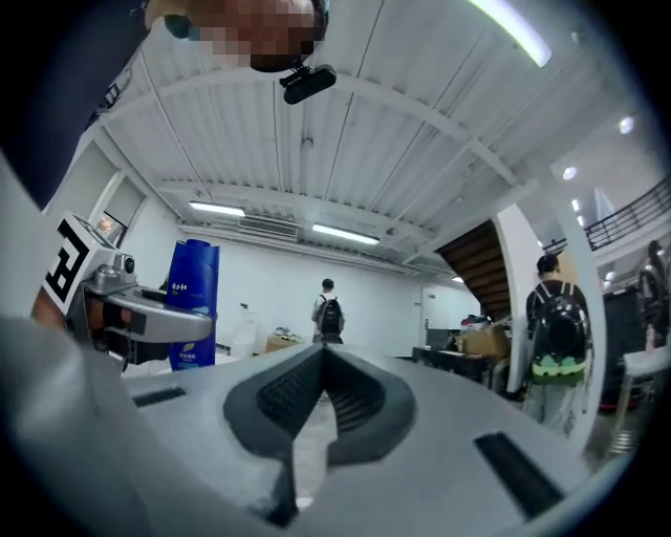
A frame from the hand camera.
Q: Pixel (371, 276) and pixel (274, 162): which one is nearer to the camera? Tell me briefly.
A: Pixel (274, 162) is in front.
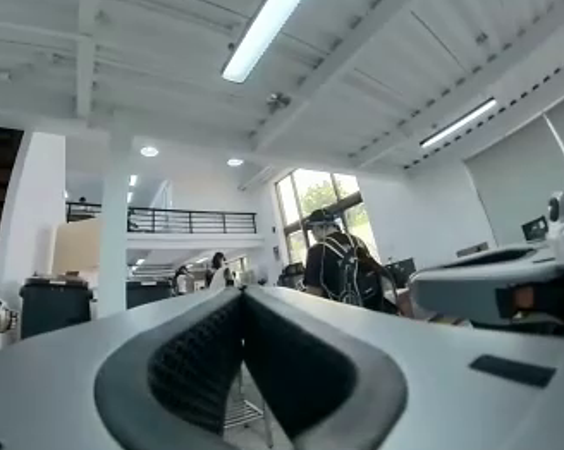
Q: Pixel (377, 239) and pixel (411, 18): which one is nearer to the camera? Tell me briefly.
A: Pixel (411, 18) is in front.
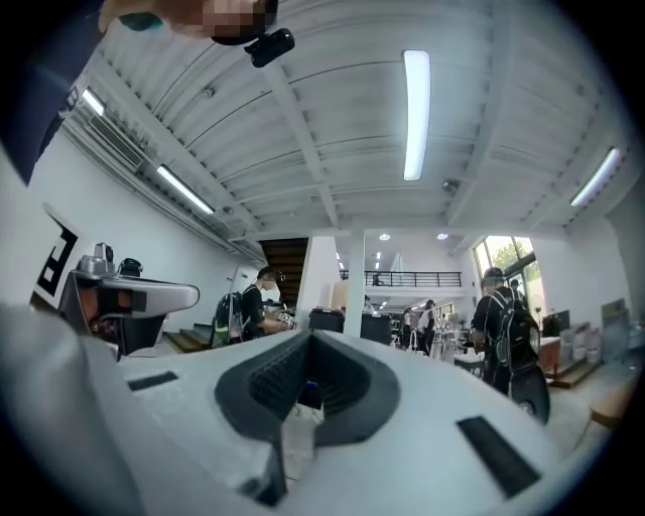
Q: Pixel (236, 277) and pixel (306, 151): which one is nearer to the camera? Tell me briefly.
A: Pixel (306, 151) is in front.
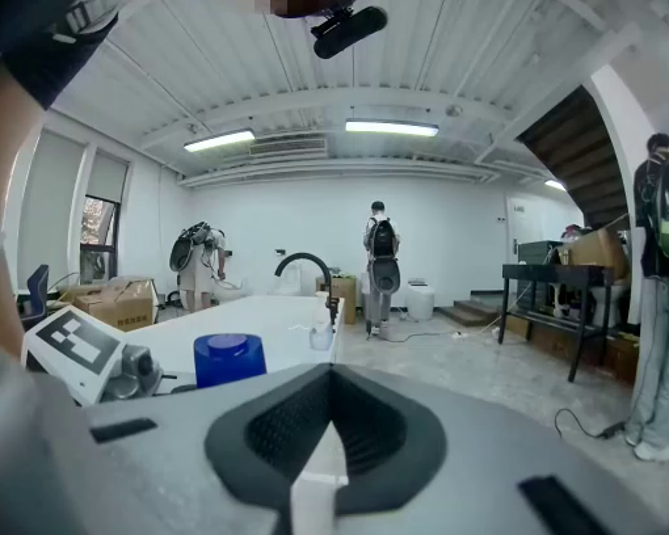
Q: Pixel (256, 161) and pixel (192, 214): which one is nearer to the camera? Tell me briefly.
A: Pixel (256, 161) is in front.
